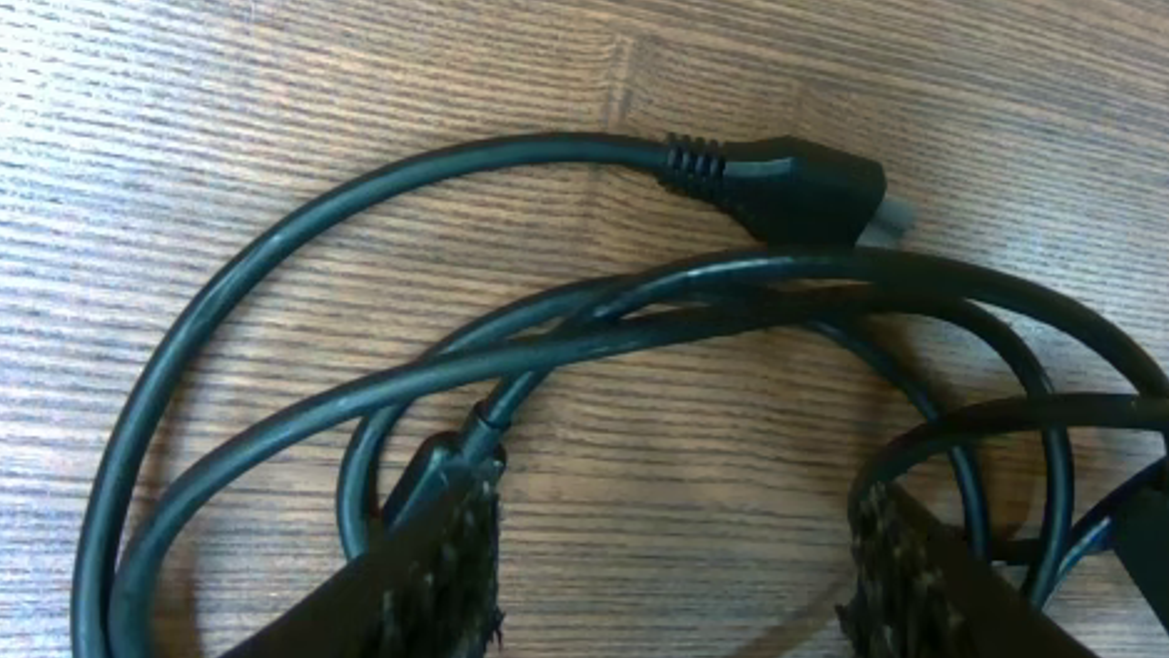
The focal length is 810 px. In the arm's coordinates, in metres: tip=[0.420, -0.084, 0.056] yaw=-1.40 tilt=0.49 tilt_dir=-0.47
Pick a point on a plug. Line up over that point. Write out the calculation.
Plug: pixel (801, 190)
Where the gripper would land: (579, 381)
Offset right in the picture ≈ 0.040 m
Offset up in the picture ≈ 0.038 m
Picture right, in the arm's axes = (cos(yaw), sin(yaw)) = (cos(-1.40), sin(-1.40)) = (0.170, -0.985)
Picture up, in the arm's axes = (-sin(yaw), cos(yaw)) = (0.985, 0.170)
Move = offset right · picture right + offset up · picture up = 0.040 · (0.170, -0.985) + 0.038 · (0.985, 0.170) = (0.044, -0.033) m
Goal = tip + move = (0.420, -0.084) + (0.044, -0.033) = (0.464, -0.117) m
Length of the move = √(0.044² + (-0.033)²) = 0.055 m
Lined up already (within 0.02 m)? 0.055 ≥ 0.02, so no
